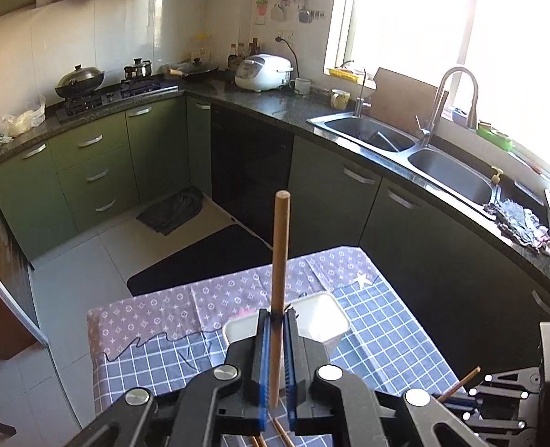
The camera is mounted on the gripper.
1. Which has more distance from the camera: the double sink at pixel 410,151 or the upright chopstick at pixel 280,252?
the double sink
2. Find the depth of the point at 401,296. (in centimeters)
99.4 centimeters
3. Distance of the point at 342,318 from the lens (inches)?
12.5 inches
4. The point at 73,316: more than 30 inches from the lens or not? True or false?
true
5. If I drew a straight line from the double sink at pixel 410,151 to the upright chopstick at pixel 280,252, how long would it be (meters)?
1.074 meters
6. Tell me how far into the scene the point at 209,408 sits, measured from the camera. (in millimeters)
60 millimeters
